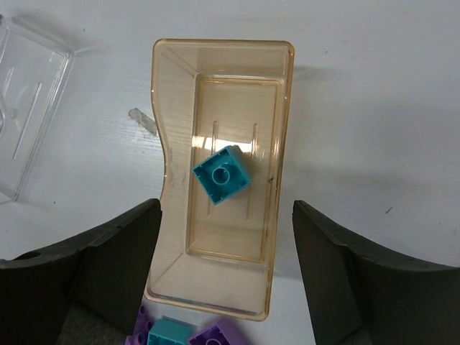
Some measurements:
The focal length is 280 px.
Compute the lateral displacement of the purple brick at pixel (x=223, y=333) from the center of the fingertips.
=> left: 0.4 centimeters
Give me the depth of the purple brick at pixel (x=223, y=333).
=> 21.6 centimeters
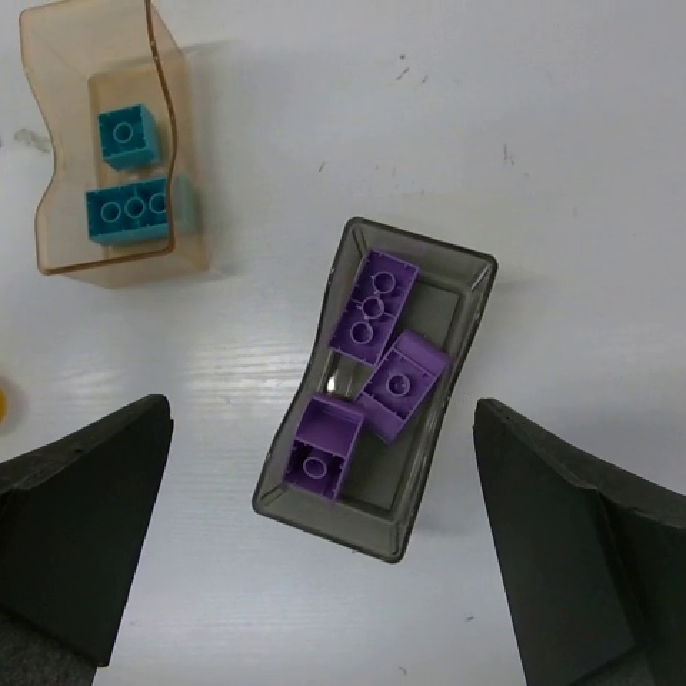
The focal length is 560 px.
Compute the lateral displacement of the purple brick at pixel (x=383, y=282) from the center of the fingertips.
=> right: 2.9 centimeters
Give me the depth of the purple brick at pixel (x=383, y=282).
=> 32.8 centimeters
